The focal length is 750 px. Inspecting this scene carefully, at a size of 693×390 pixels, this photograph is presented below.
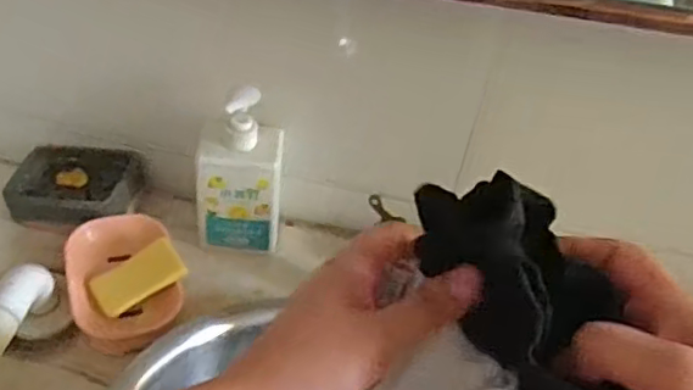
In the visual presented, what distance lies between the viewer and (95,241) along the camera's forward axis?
0.70 meters

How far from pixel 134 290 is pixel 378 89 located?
0.52 metres

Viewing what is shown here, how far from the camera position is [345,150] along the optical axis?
109.6 centimetres

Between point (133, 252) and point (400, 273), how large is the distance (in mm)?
407

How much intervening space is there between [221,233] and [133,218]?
87 mm

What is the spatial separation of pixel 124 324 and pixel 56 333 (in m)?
0.07

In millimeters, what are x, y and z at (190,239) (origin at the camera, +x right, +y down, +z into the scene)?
(-168, 48, 784)

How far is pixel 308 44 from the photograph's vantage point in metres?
1.03

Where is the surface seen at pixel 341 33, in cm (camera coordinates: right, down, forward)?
(-1.1, -21.2, 102.7)

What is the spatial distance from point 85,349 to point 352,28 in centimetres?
57.0

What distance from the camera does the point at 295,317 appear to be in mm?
316

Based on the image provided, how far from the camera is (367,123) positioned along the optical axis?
1089 mm

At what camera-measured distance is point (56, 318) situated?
0.67m

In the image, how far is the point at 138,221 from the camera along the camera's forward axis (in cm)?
70.5

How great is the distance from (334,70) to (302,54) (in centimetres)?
5.0

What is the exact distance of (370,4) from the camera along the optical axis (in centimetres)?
101.5

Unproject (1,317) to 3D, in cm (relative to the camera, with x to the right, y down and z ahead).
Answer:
(-28.5, 10.0, 58.1)

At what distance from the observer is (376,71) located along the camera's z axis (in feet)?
3.48
